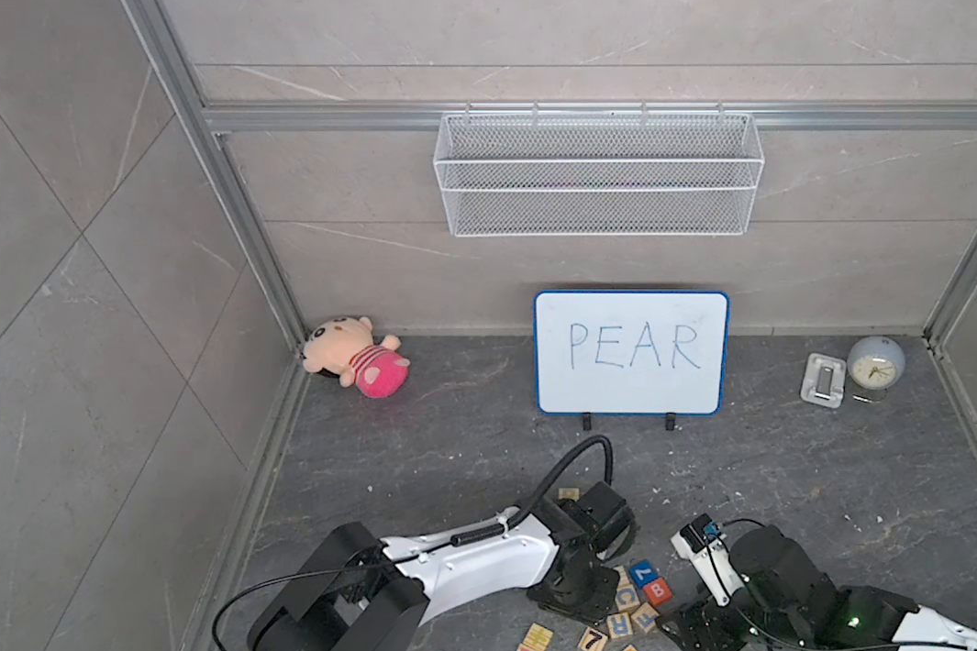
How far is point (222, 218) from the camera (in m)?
1.03
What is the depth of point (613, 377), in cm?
106.9
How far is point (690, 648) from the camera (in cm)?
72.0
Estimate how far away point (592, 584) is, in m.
0.79
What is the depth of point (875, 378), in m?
1.11
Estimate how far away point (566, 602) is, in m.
0.79
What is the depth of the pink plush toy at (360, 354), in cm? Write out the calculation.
True size ≈ 17.3 cm
Opposite edges: (313, 331), (407, 377)
Apparent size = √((407 − 313)² + (377 − 331)²) = 105 px
Focal length ≈ 670 px
Distance from the camera = focal length × true size / apparent size = 670 × 17.3 / 105 = 110.4 cm
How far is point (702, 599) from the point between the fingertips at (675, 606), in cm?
9.8
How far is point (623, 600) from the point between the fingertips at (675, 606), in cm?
11.0
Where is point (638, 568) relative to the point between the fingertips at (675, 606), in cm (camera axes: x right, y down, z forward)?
-3.6, -1.5, 12.0
